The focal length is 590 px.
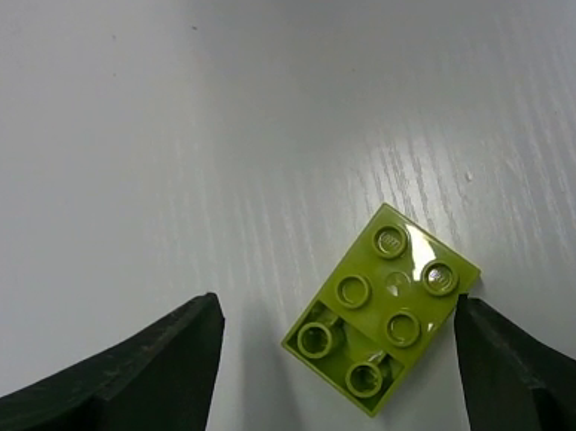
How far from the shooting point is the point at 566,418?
69 millimetres

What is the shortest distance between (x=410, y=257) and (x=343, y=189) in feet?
0.102

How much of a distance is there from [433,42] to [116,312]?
12.8 centimetres

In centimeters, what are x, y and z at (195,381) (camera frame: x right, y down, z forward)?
(-2.1, 3.8, 13.4)

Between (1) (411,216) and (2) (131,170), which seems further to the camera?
(2) (131,170)

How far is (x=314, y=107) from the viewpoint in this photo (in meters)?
0.180

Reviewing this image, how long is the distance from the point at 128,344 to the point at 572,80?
0.442 feet

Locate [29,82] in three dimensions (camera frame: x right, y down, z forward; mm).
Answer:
(-87, -45, 211)

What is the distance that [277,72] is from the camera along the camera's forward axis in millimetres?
185

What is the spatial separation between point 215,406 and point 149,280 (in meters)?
0.044

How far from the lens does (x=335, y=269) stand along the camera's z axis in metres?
0.159

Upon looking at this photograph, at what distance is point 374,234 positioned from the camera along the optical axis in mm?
156

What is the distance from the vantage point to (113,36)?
8.03 inches

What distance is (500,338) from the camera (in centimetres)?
10.8

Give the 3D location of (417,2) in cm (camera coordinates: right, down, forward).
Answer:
(3.9, -6.4, 17.5)

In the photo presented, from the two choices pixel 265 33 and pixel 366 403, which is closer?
pixel 366 403

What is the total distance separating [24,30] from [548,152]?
178mm

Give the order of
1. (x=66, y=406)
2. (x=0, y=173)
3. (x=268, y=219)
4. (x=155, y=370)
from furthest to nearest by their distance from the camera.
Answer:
(x=0, y=173)
(x=268, y=219)
(x=155, y=370)
(x=66, y=406)

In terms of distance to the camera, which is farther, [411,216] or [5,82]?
[5,82]

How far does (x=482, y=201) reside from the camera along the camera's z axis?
0.528 ft

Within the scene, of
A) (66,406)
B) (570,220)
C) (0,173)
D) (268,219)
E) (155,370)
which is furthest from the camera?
(0,173)

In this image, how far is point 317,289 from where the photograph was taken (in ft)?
0.562

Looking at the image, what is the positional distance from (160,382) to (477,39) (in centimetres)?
12.8
